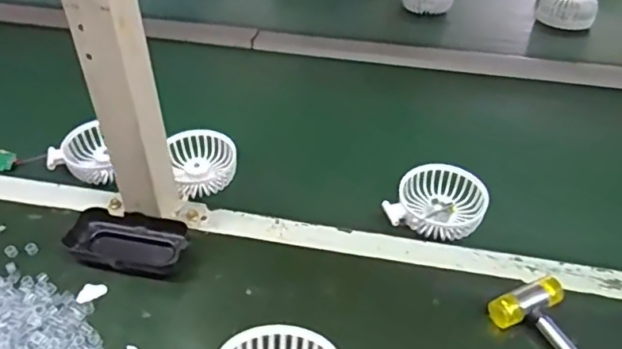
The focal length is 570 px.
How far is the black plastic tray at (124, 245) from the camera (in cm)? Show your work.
Edges: (66, 232), (180, 255)
Real span ≈ 10.8 cm
Span in the image = √((180 - 66)² + (255 - 232)²) = 116 px
Depth = focal length × real span / span in the image = 570 × 10.8 / 116 = 53.1 cm
